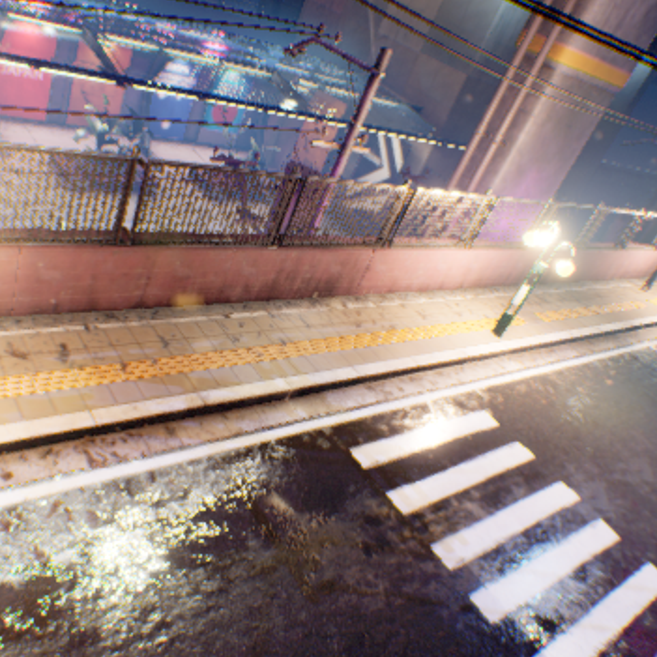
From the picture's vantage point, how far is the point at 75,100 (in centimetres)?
2816

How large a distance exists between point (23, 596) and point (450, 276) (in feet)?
33.4

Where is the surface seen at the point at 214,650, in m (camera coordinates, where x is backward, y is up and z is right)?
(-5.08, -2.76, -0.99)

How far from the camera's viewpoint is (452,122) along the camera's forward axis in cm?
2765

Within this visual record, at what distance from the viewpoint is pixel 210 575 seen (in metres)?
5.64

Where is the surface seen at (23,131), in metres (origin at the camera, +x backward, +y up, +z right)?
(-26.68, 9.13, -14.25)

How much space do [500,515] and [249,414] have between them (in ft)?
11.6

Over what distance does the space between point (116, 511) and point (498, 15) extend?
26.0 meters

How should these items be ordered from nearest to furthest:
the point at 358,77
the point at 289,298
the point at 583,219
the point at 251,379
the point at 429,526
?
1. the point at 429,526
2. the point at 251,379
3. the point at 289,298
4. the point at 358,77
5. the point at 583,219

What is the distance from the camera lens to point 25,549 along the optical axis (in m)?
5.10

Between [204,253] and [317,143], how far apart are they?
14.1 feet

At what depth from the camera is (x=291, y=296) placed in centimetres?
1016

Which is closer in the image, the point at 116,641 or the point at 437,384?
the point at 116,641

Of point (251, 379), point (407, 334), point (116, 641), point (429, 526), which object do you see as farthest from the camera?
point (407, 334)

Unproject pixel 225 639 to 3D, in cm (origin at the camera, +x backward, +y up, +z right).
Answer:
(-521, -272, -92)

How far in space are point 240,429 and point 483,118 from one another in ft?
35.4

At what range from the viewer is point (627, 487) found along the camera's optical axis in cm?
991

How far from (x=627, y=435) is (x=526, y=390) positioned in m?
1.97

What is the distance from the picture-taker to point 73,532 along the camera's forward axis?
5.42 m

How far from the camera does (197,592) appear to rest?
5.45 meters

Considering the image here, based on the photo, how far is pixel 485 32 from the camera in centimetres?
2550

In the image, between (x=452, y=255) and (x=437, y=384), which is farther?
(x=452, y=255)
